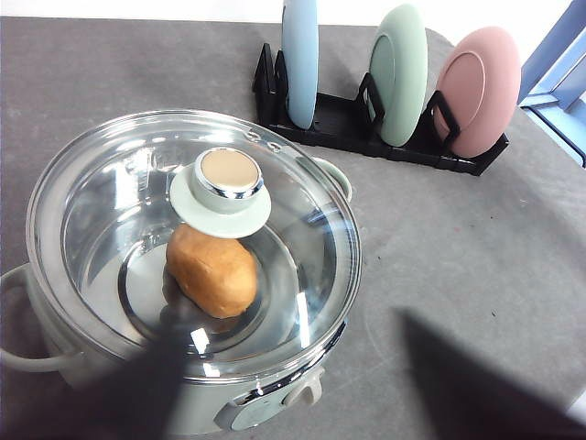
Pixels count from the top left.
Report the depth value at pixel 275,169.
15.3 inches
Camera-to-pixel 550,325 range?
22.5 inches
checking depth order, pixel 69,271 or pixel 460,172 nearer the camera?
pixel 69,271
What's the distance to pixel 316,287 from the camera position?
15.2 inches
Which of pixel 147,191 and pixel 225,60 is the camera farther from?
pixel 225,60
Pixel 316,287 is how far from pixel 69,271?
8.0 inches
